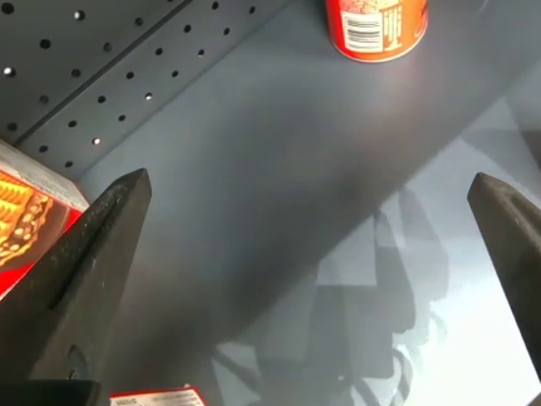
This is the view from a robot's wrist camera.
[INFO] 3D dist the spot at pixel <203, 28> to the back can @ <375, 13>: 11.7 cm
[INFO] sensor-to-back can @ <375, 13> distance: 23.9 cm
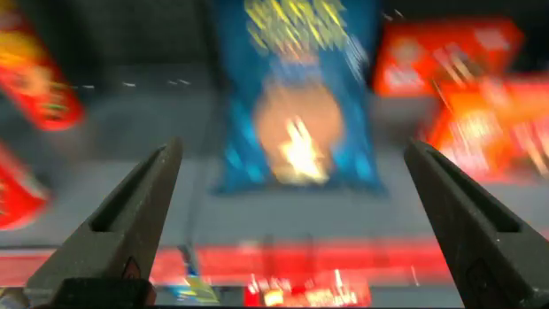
[INFO] 3D dist the spot at pixel <206, 116> to the spot at pixel <429, 90>: 35.5 cm
[INFO] sensor-to-blue chip bag @ <297, 100> distance: 26.7 cm
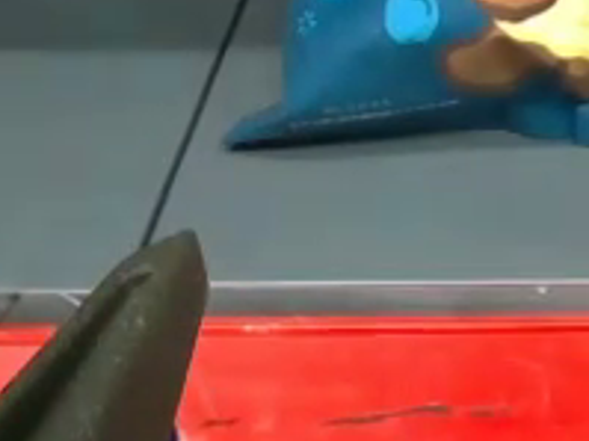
[INFO] 3D dist the red plastic strip @ <549, 386> to the spot at pixel <13, 179>: 16.9 cm
[INFO] sensor-to-spot at pixel <19, 187> distance: 30.6 cm
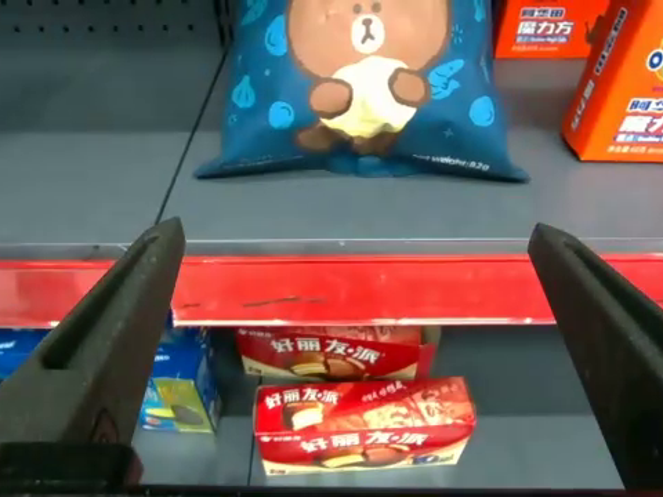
[INFO] 3D dist the boxes @ <662, 76> to the spot at pixel <42, 314>: 38.2 cm
[INFO] sensor-to-spot at pixel <131, 374> distance: 8.8 cm
